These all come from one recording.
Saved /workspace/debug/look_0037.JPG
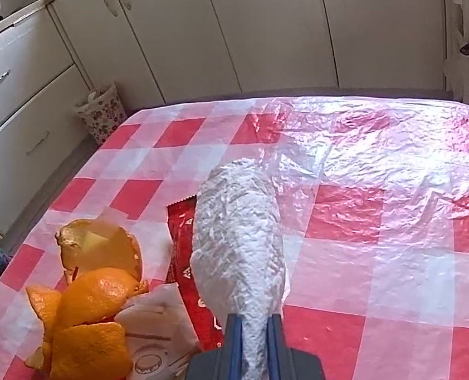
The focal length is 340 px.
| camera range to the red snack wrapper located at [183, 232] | 25.2 cm |
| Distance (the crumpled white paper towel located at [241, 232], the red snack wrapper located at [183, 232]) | 10.7 cm |
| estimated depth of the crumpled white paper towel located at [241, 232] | 15.5 cm |
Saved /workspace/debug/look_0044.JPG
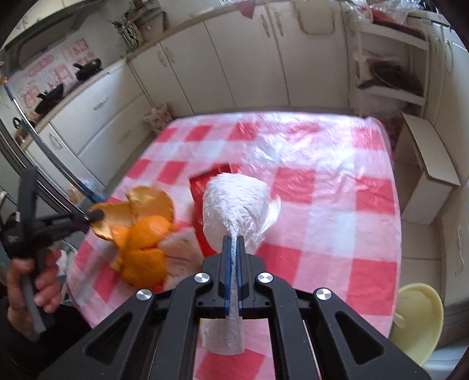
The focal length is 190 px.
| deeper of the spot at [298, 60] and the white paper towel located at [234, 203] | the spot at [298, 60] |
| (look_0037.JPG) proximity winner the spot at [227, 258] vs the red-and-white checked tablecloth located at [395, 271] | the spot at [227, 258] |
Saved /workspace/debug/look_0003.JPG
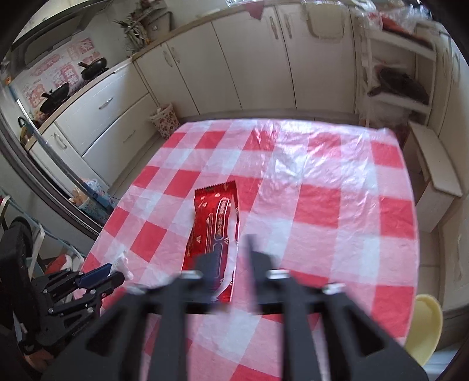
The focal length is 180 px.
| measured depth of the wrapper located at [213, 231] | 20.3 cm |
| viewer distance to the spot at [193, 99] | 119.2 cm |
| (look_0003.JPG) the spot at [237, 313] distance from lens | 15.6 cm |
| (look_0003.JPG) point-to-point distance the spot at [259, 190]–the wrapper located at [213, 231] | 8.6 cm |
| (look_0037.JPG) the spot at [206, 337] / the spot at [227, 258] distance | 7.5 cm |
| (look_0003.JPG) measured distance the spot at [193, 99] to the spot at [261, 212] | 126.6 cm |
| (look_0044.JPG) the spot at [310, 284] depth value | 15.0 cm |
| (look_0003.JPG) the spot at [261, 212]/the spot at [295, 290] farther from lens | the spot at [261, 212] |
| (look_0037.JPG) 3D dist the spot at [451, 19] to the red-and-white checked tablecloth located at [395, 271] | 95.0 cm |
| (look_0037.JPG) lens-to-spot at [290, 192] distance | 28.8 cm |
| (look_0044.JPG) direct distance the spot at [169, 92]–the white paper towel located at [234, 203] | 142.1 cm |
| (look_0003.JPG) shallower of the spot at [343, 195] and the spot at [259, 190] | the spot at [343, 195] |
